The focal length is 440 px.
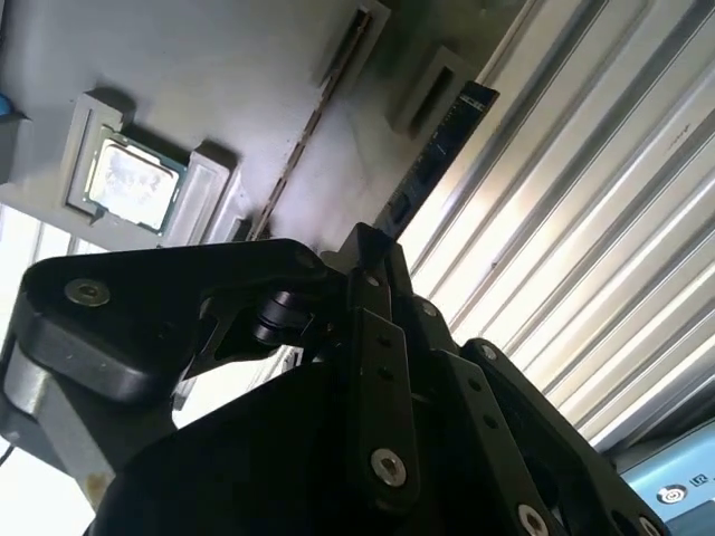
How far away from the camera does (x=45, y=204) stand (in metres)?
0.204

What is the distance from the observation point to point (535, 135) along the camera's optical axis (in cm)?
19.9

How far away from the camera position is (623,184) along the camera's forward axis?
210 mm

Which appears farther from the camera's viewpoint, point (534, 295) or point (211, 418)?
point (534, 295)

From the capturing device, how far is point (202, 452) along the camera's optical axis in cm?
6.2

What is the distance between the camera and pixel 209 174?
18.9 centimetres

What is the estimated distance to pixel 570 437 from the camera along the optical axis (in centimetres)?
9.1

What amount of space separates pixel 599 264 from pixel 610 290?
2.0 centimetres

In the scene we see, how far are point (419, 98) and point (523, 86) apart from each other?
0.051 m

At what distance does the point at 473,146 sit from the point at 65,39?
173 mm

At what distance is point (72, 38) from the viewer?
0.561 feet

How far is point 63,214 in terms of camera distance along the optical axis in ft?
0.671

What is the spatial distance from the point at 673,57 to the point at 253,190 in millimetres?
188

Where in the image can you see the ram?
(438, 144)

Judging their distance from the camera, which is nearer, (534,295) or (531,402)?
(531,402)

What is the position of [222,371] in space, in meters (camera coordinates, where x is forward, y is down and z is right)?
(0.265, 0.063, -0.081)

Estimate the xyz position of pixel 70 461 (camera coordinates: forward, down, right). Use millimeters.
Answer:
(65, 29, -43)
